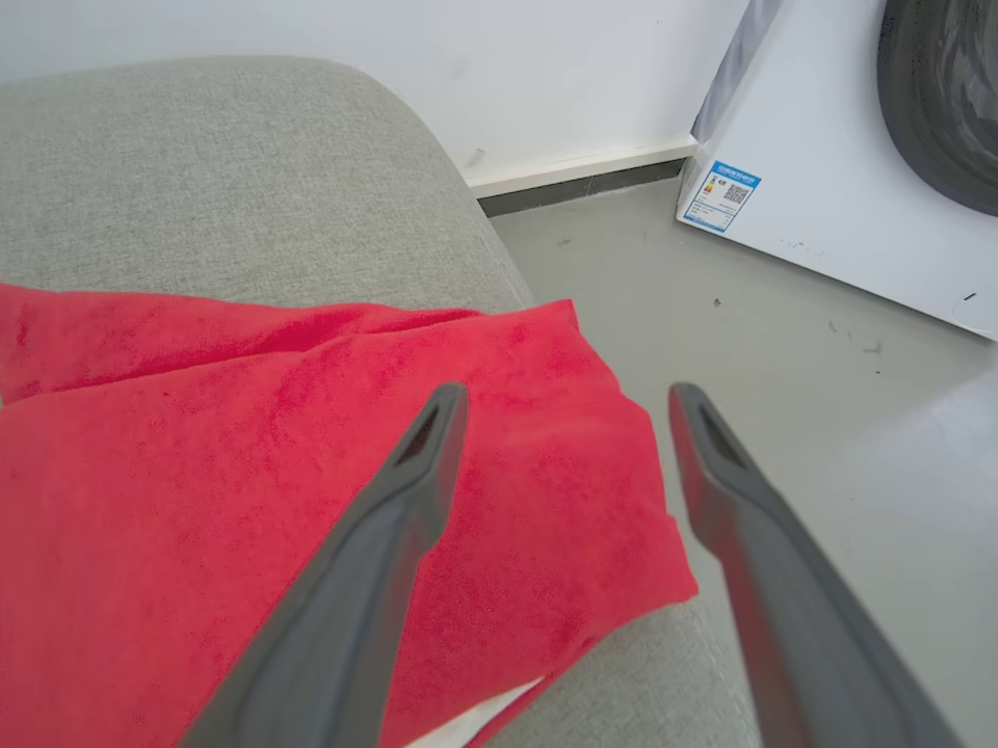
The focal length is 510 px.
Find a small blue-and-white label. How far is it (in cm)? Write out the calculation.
Pixel: (720, 196)
Endpoints: (701, 227), (739, 169)
Apparent size = √((739 - 701)² + (227 - 169)²) = 69 px
True size ≈ 10.6 cm
Distance = focal length · true size / apparent size = 510 · 10.6 / 69 = 78.3 cm
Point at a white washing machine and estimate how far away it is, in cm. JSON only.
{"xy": [833, 239], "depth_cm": 79.3}
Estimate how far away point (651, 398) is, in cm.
70.4
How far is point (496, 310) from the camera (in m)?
0.242
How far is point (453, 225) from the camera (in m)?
0.271
